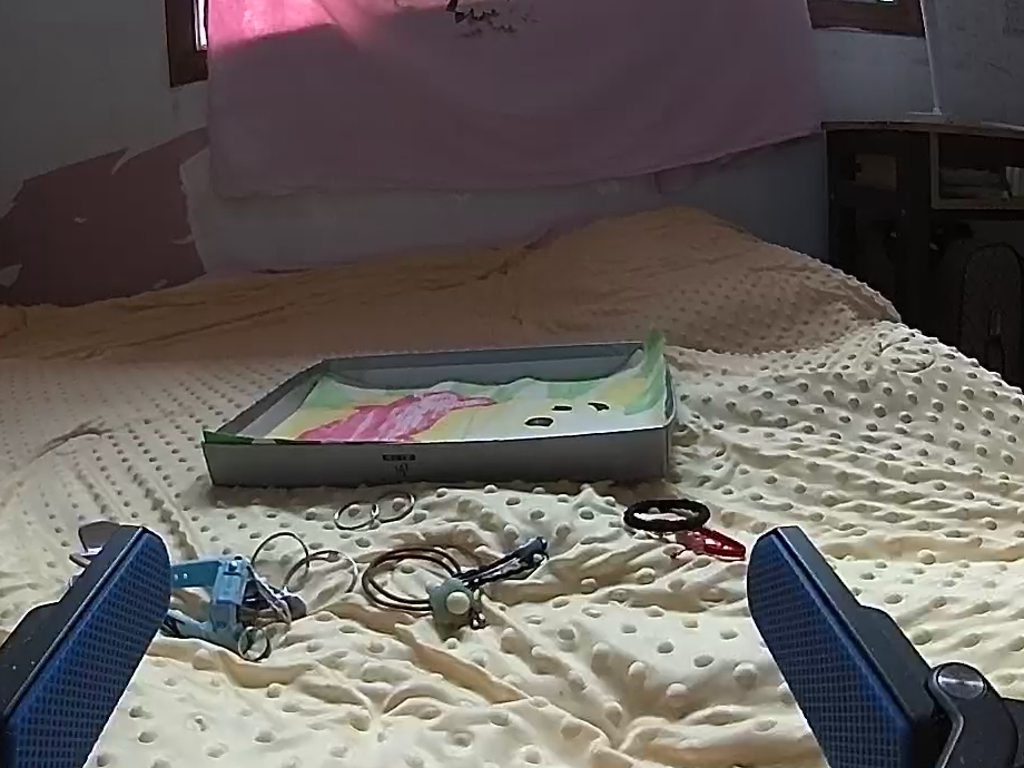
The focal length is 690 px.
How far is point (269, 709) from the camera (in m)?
0.254
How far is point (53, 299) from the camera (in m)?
1.619
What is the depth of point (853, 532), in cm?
31.6
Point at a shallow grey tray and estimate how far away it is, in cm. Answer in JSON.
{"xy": [449, 461], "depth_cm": 44.9}
